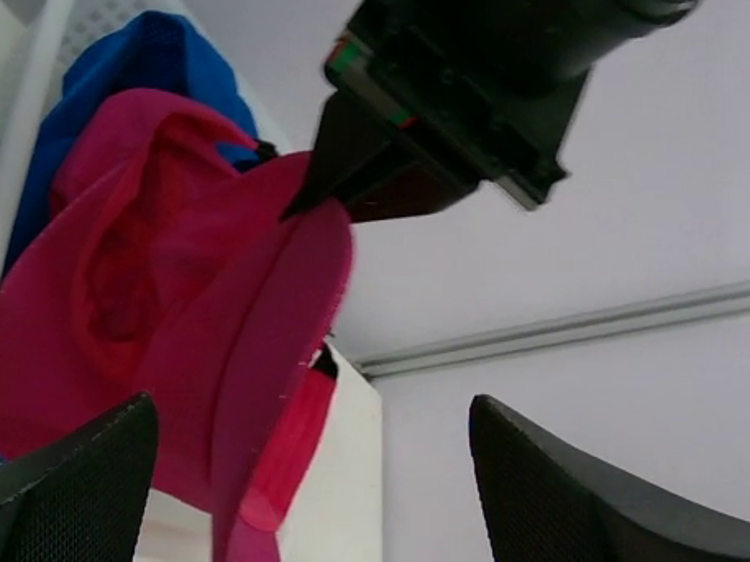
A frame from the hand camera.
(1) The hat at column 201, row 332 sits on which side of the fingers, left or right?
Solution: For the hat at column 201, row 332, it's left.
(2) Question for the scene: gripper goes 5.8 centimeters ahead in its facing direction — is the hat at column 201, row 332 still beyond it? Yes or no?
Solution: yes
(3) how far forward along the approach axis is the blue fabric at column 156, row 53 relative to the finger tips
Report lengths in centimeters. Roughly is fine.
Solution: Estimated 30 centimeters.
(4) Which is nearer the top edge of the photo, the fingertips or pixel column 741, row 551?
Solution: The fingertips are nearer the top of the photo than pixel column 741, row 551.
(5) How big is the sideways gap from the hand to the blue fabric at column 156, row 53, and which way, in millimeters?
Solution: 99 millimeters left to line up with the blue fabric at column 156, row 53.
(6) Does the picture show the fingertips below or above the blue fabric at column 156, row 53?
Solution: In the picture, the fingertips are below the blue fabric at column 156, row 53.
